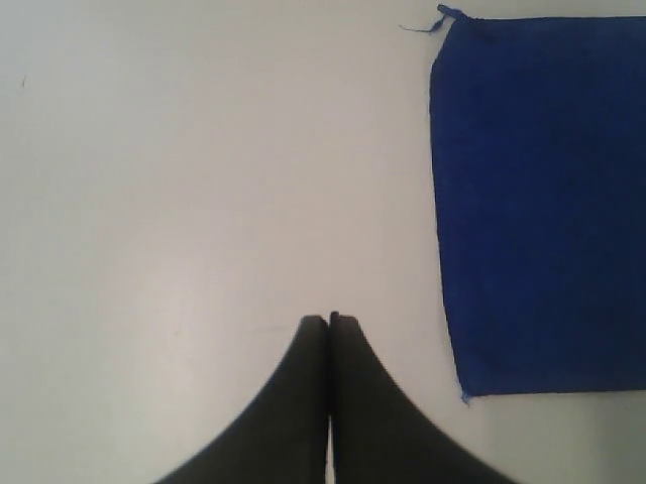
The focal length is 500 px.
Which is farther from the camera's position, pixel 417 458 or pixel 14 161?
pixel 14 161

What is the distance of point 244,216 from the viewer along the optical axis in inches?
15.21

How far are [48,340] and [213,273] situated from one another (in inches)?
4.93

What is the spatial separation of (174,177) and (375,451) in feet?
1.184

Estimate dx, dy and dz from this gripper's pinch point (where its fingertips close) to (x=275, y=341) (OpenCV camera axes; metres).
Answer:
(-0.035, 0.056, 0.238)

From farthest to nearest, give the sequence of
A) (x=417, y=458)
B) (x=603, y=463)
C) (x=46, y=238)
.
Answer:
(x=46, y=238)
(x=603, y=463)
(x=417, y=458)

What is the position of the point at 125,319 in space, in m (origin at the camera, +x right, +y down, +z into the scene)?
(-0.143, 0.073, 0.366)

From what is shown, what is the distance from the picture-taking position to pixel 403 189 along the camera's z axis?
0.387 m

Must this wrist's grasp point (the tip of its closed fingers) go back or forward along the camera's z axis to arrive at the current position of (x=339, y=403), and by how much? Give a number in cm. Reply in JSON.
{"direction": "back", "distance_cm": 3.6}

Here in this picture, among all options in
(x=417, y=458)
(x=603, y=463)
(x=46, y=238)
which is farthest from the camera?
(x=46, y=238)

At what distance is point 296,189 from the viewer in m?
0.391

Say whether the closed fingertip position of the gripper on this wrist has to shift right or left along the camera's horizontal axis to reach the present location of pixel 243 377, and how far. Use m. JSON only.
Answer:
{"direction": "left", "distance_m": 0.056}

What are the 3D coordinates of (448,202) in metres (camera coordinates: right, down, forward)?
(0.097, -0.013, 0.377)

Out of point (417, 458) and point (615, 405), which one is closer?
point (417, 458)

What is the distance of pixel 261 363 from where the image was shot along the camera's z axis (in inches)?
13.90

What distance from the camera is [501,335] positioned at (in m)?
0.343

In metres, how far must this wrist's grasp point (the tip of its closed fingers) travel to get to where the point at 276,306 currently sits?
0.249

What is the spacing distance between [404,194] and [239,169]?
0.132 metres

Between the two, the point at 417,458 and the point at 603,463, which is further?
the point at 603,463

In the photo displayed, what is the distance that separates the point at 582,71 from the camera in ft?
1.300

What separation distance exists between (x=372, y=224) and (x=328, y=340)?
282mm

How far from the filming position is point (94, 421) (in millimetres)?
344

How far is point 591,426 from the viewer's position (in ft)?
1.089

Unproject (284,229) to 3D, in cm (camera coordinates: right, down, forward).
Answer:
(-2.9, 0.7, 38.2)

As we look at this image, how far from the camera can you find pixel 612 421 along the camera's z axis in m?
0.332

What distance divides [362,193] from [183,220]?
14.2cm

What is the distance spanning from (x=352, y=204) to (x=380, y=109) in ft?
0.279
